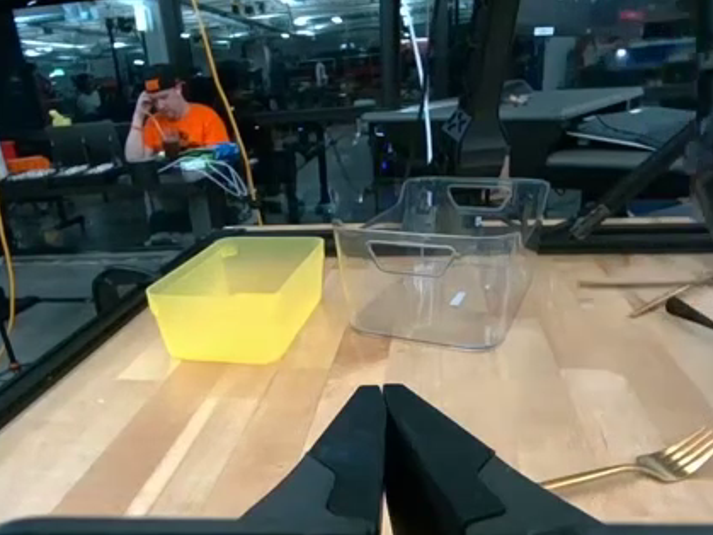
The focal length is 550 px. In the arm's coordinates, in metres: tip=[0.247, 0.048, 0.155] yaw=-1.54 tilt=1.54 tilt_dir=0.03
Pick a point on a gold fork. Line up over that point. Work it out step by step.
Gold fork: pixel (645, 462)
Where the gripper would land: below the picture
Offset right in the picture ≈ 0.177 m
Offset up in the picture ≈ 0.185 m
Picture right, in the arm's axes = (cos(yaw), sin(yaw)) = (cos(-1.54), sin(-1.54)) = (0.031, -1.000)
Picture up, in the arm's axes = (-sin(yaw), cos(yaw)) = (1.000, 0.031)
Move = offset right × picture right + offset up × picture up = 0.177 × (0.031, -1.000) + 0.185 × (1.000, 0.031) = (0.190, -0.171) m
New position = tip + move = (0.247, 0.048) + (0.190, -0.171) = (0.437, -0.123) m
Distance to move = √(0.190² + (-0.171)²) = 0.256 m
Already lined up (within 0.02 m)? 0.256 ≥ 0.02, so no
